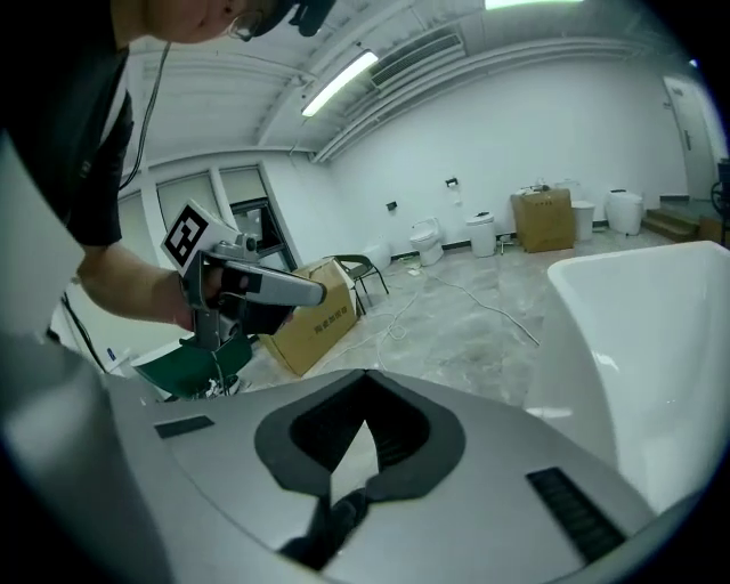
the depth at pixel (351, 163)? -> approx. 308.3 centimetres
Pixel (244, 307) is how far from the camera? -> approx. 17.7 centimetres
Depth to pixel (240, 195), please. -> approx. 222.9 centimetres
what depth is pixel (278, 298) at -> approx. 15.1 centimetres
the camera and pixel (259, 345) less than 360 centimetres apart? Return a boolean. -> true
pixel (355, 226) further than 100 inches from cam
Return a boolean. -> true
